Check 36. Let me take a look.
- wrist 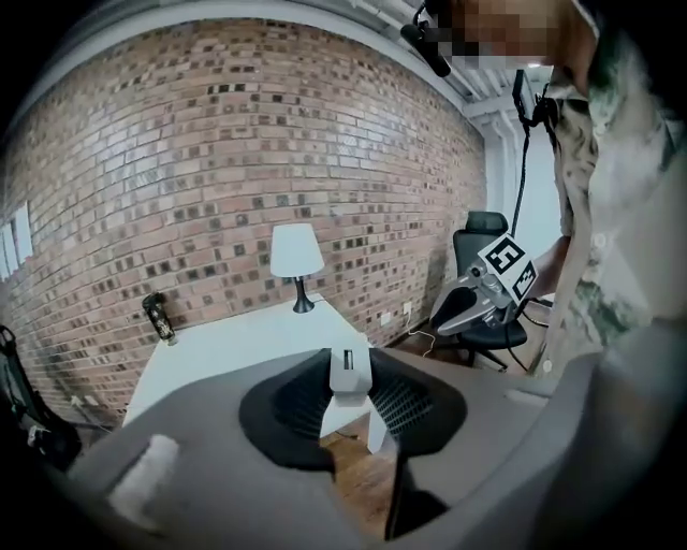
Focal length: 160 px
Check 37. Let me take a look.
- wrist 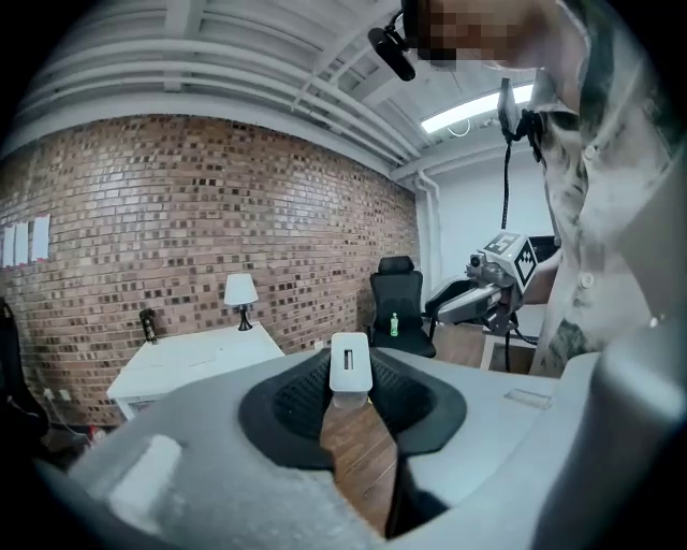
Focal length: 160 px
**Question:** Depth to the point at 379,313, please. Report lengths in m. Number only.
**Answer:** 1.443

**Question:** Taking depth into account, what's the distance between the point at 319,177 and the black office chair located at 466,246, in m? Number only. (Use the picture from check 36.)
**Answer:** 1.087

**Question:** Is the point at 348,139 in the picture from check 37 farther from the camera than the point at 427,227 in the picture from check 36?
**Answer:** Yep

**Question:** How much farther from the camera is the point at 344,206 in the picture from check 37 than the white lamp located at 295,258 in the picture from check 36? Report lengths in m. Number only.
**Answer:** 1.041

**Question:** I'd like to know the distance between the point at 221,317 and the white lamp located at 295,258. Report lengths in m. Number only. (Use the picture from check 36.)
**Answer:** 0.440

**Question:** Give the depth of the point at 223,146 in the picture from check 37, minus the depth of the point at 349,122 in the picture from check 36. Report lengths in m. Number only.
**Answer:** 0.186

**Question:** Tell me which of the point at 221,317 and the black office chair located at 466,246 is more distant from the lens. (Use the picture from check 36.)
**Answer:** black office chair located at 466,246

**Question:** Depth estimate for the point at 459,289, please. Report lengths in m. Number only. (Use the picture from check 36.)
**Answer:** 0.254

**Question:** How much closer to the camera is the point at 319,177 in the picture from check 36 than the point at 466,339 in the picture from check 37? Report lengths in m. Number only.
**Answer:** 1.087

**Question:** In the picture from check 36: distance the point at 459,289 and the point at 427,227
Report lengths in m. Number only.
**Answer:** 1.067

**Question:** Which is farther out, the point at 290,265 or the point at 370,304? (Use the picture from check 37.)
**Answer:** point at 370,304

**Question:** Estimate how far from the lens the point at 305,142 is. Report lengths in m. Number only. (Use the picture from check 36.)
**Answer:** 0.580

